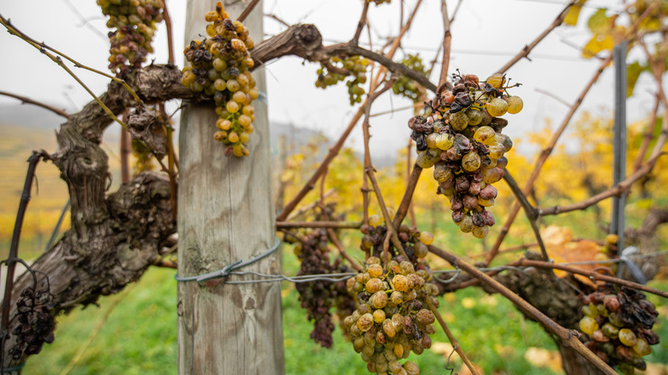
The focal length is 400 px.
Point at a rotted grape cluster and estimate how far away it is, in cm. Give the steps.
Location: (467, 145)
Edges: (463, 231), (470, 75)
Size in pixels = sqrt((470 - 463)^2 + (231 - 75)^2) = 156 px
Real size: about 12.5 cm
Distance from the camera = focal length * real size / size in pixels = 400 * 12.5 / 156 = 32.1 cm
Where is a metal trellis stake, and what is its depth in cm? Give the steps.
Location: (620, 144)
Edges: (618, 274), (620, 43)
Size in pixels = sqrt((620 - 618)^2 + (274 - 43)^2) = 231 px
Real size: about 32.8 cm
Distance from the camera = focal length * real size / size in pixels = 400 * 32.8 / 231 = 56.8 cm
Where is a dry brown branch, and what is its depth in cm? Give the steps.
Location: (543, 159)
Edges: (485, 260), (610, 55)
Size in pixels = sqrt((610 - 485)^2 + (260 - 55)^2) = 240 px
Real size: about 33.4 cm
Distance from the camera = focal length * real size / size in pixels = 400 * 33.4 / 240 = 55.7 cm
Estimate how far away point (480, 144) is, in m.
0.311
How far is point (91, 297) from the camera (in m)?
0.507
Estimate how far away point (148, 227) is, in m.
0.534
